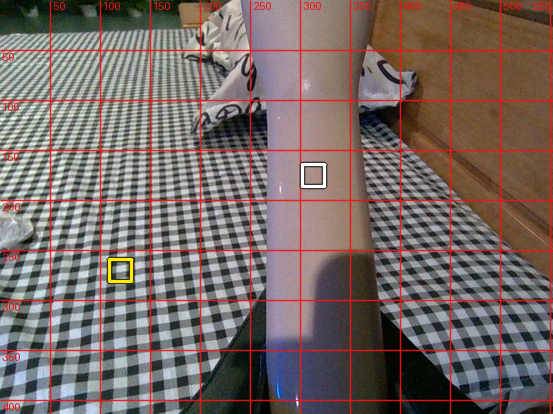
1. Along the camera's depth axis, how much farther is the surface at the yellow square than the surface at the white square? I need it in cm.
36
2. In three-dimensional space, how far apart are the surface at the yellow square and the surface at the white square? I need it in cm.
41
